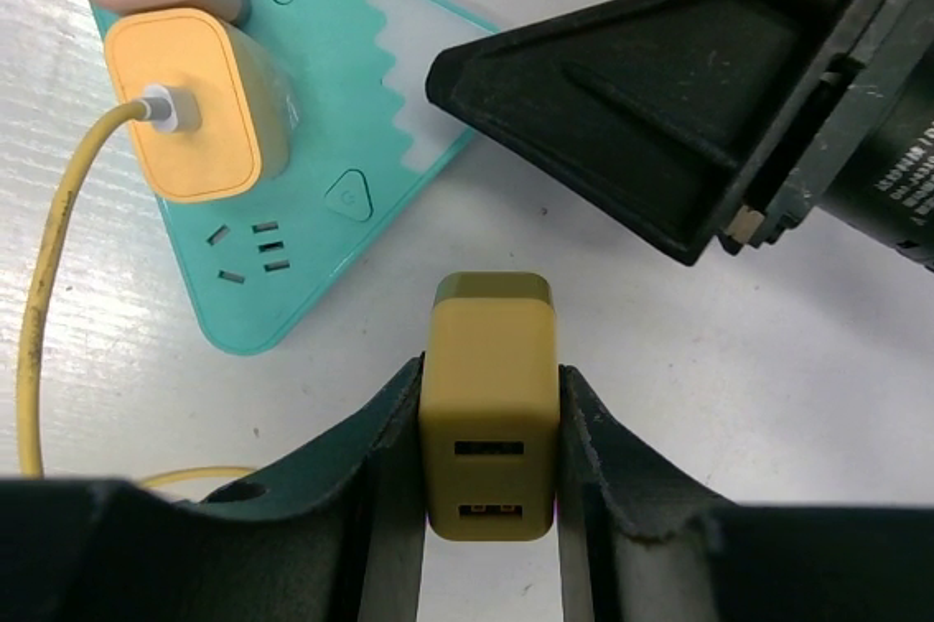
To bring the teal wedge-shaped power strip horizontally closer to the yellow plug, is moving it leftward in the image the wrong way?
No.
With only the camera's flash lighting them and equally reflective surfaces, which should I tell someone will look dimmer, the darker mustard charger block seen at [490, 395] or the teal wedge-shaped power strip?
The teal wedge-shaped power strip.
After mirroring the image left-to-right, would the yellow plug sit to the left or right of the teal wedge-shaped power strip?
Right.
